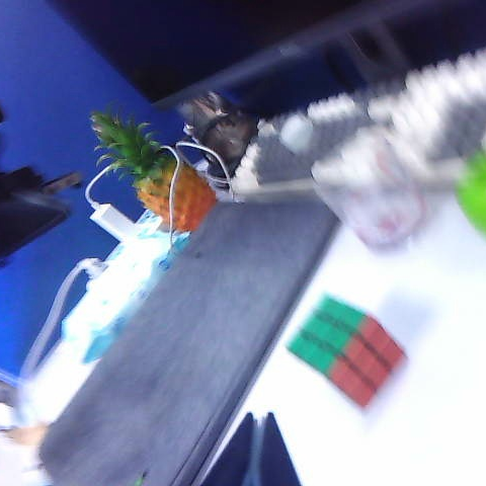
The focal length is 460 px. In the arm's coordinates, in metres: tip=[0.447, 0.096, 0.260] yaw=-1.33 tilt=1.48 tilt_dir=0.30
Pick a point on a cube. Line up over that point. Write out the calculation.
Cube: at (346, 349)
Spot straight below the gripper: below the picture
Offset right in the picture ~ -0.067 m
Offset up in the picture ~ 0.158 m
Picture right, in the arm's axes = (cos(yaw), sin(yaw)) = (cos(-1.33), sin(-1.33)) = (0.238, -0.971)
Picture up, in the arm's axes = (-sin(yaw), cos(yaw)) = (0.971, 0.238)
Move = offset right * picture right + offset up * picture up = -0.067 * (0.238, -0.971) + 0.158 * (0.971, 0.238) = (0.137, 0.103) m
Goal = tip + move = (0.447, 0.096) + (0.137, 0.103) = (0.584, 0.199) m
Length of the move = sqrt(0.137**2 + 0.103**2) = 0.171 m
Lined up before moving (within 0.02 m)? 0.171 >= 0.02, so no
